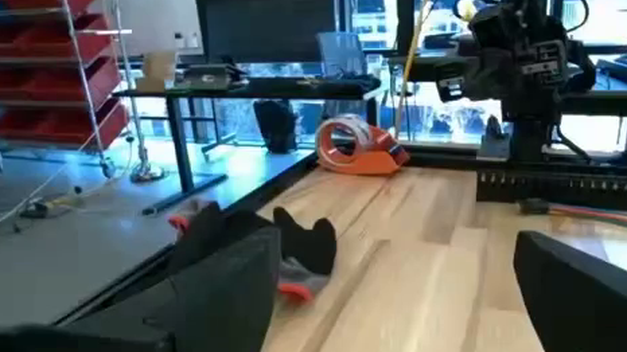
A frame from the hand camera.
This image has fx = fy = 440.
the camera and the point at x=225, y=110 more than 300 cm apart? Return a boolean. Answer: true
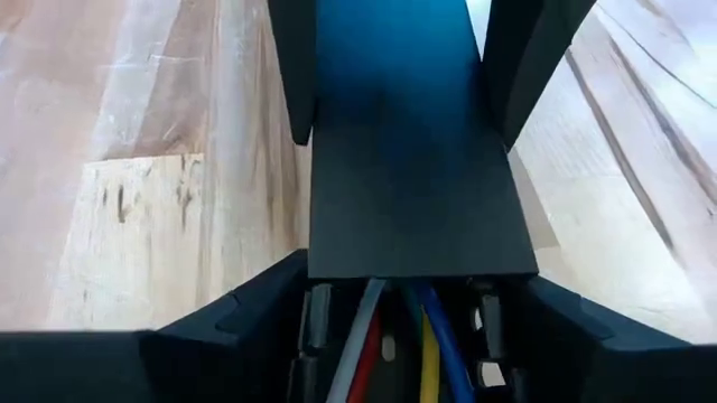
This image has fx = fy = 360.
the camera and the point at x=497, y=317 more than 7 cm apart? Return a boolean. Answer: true
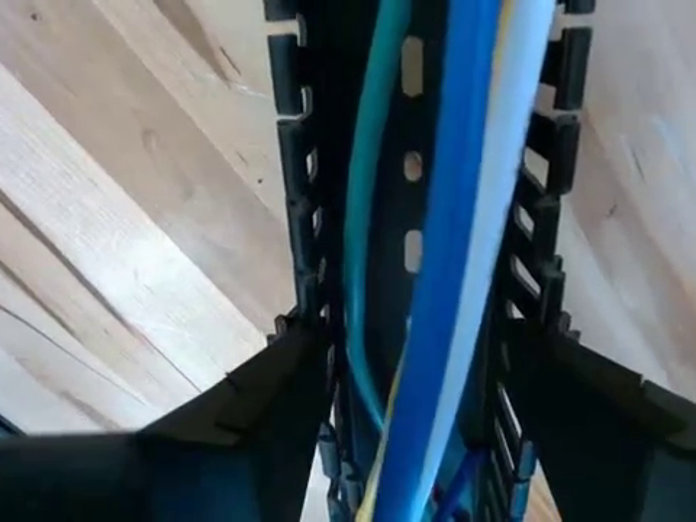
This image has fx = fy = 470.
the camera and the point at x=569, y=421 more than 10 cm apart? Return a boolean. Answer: false
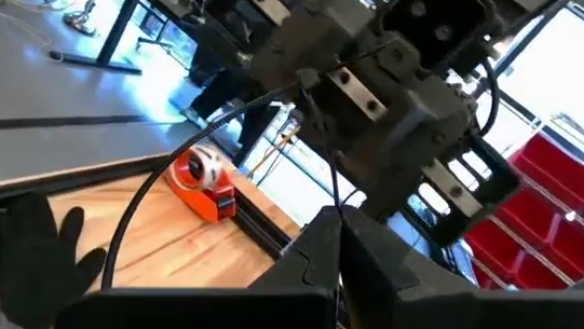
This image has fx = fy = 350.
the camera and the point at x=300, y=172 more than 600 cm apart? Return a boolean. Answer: false
